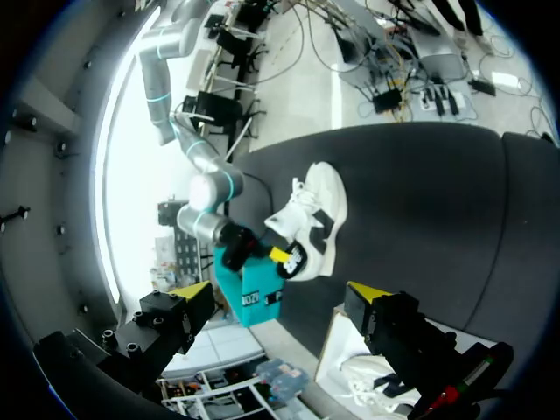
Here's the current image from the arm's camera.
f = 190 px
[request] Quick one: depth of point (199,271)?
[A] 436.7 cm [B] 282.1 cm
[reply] [B] 282.1 cm
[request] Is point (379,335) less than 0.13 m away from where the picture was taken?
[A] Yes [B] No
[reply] [A] Yes
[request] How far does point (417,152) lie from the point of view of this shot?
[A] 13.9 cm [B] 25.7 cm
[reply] [B] 25.7 cm
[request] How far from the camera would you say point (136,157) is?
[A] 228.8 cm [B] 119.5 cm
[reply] [A] 228.8 cm
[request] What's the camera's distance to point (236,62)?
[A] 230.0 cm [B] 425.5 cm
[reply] [A] 230.0 cm
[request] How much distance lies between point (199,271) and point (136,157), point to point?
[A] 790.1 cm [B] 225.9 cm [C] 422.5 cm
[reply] [B] 225.9 cm
